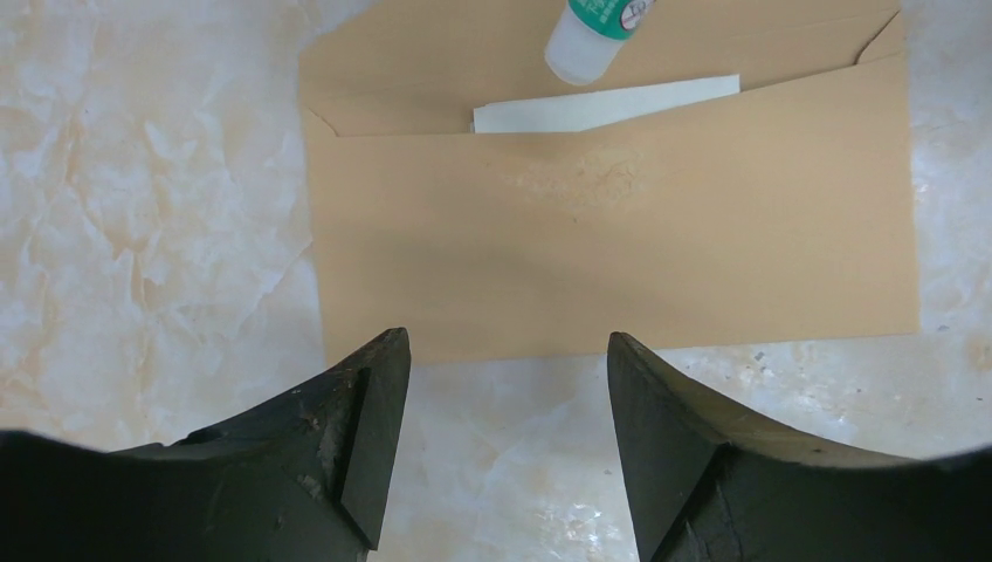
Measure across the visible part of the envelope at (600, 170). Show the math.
Physical span ≈ 22.2 cm
Opposite edges: (310, 187), (908, 154)
Span in pixels = √((908 - 310)² + (187 - 154)²) = 599 px
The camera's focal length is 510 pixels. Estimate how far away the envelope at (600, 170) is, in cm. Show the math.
Depth = focal length × physical span / span in pixels = 510 × 22.2 / 599 = 18.9 cm
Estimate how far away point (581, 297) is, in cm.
19.1
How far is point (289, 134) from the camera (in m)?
0.208
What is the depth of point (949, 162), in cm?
17.1
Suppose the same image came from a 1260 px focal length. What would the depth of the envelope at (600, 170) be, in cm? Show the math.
Depth = focal length × physical span / span in pixels = 1260 × 22.2 / 599 = 46.7 cm
